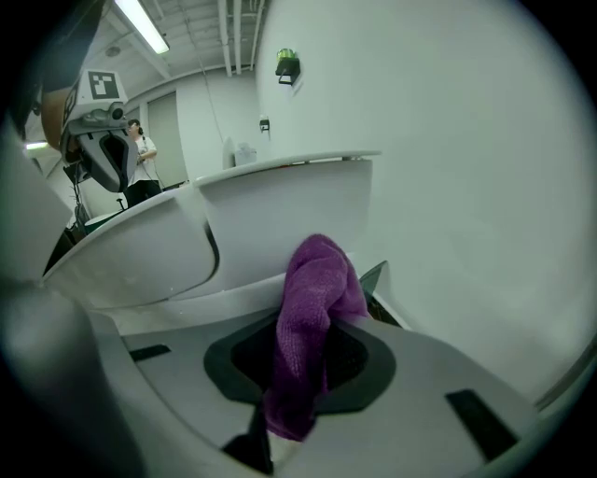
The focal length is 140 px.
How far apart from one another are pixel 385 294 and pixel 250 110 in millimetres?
3342

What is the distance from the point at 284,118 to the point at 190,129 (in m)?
2.504

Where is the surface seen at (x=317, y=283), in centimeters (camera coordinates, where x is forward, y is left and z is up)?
(9.2, -1.1, -3.1)

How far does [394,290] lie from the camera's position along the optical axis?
36.3 centimetres

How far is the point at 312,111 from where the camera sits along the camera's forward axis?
20.63 inches

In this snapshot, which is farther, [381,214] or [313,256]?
[381,214]

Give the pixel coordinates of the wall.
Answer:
(465, 140)

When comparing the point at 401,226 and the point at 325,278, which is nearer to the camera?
the point at 325,278

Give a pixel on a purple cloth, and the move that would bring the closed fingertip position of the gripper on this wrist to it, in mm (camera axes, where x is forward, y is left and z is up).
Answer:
(322, 271), offset (-8, -22, 29)

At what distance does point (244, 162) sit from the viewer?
98.6 centimetres

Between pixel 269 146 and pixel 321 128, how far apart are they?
5.188 ft

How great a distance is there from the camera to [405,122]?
209 millimetres

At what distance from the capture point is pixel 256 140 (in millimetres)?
2352

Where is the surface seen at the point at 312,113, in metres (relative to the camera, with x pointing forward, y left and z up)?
(0.536, -0.051, 0.586)

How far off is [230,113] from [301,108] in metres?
2.542

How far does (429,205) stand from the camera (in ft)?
0.739

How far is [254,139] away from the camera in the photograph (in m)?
2.336

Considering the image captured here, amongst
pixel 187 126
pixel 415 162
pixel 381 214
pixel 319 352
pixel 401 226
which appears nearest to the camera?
pixel 319 352

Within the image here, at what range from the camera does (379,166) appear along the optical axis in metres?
0.323
